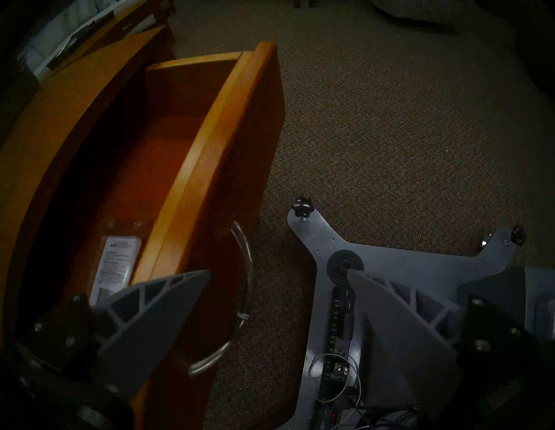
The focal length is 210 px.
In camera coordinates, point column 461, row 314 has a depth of 2 inches.
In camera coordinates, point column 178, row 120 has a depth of 11 inches.
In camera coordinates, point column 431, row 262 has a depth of 21 inches.
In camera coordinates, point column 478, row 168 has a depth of 28 inches.
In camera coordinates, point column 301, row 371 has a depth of 22 inches.
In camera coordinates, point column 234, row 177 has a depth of 6 inches.
